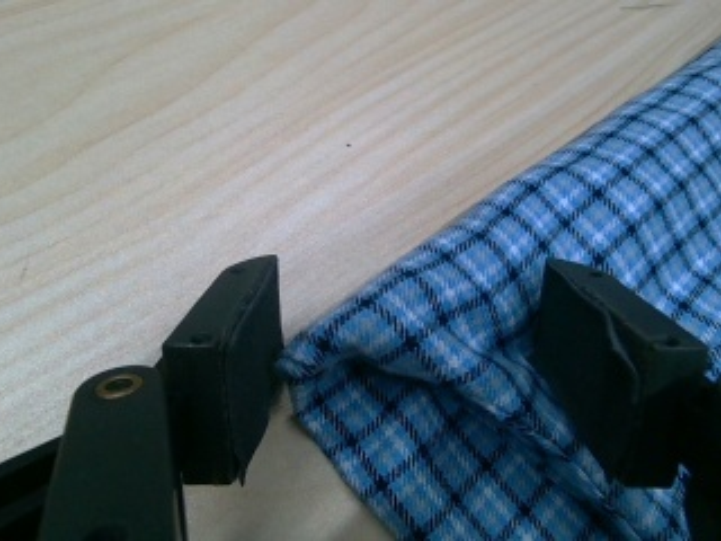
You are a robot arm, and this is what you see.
* **the spot at pixel (541, 501) camera depth (millimetres):** 96
* **distance camera to the spot at pixel (672, 370) (millimetres):** 63
* **camera depth of the spot at pixel (641, 98) (millimetres):** 139
* **the spot at pixel (492, 165) camera distance (millimetres):** 144
* **distance camera to the spot at pixel (463, 122) (millimetres):** 152
